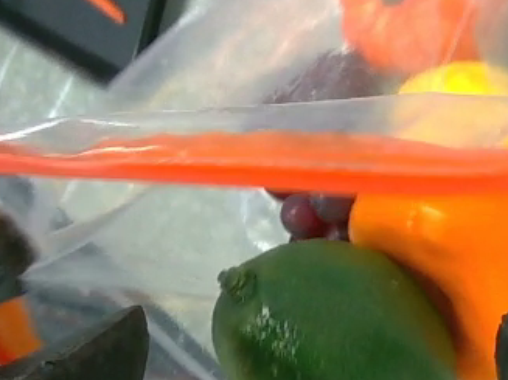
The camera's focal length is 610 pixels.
So if I just push forward from here, do I pass within 3 cm of the green fruit at (334, 349)? Return JSON.
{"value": true}
